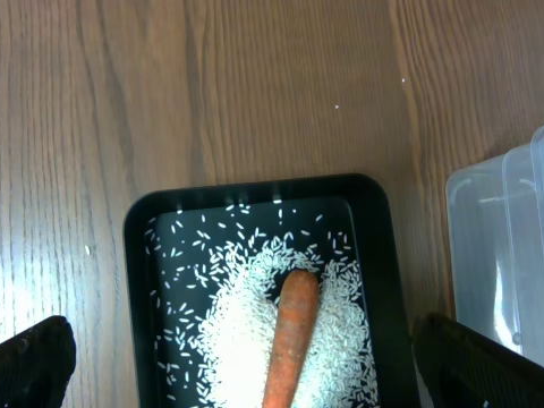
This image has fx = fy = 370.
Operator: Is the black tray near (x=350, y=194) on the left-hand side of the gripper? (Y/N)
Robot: N
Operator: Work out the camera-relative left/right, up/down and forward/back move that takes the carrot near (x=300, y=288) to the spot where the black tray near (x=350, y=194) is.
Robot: right by 45 mm, then up by 68 mm, then forward by 31 mm
